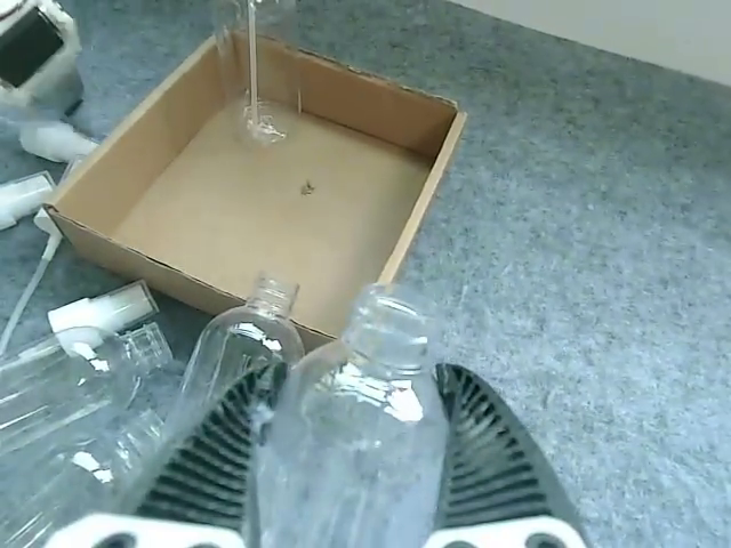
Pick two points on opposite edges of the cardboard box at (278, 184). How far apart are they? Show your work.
Physical size ≈ 15.4 cm
Edges: (126, 118), (410, 243)
Size in pixels = √((410 - 126)² + (243 - 118)²) = 310 px
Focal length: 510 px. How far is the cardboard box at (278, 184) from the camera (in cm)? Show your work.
Depth = focal length × physical size / size in pixels = 510 × 15.4 / 310 = 25.3 cm
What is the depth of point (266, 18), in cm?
24.6
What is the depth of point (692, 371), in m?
0.262
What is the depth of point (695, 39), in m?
0.374
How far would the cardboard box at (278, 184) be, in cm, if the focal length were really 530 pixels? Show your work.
Depth = focal length × physical size / size in pixels = 530 × 15.4 / 310 = 26.3 cm
